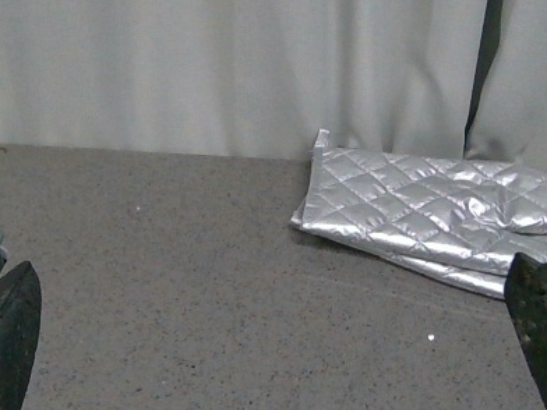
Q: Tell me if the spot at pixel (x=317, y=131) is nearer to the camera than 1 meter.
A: Yes.
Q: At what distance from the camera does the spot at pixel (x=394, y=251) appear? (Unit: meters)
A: About 0.516 meters.
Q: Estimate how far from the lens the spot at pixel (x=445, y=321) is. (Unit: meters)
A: About 0.480 meters.
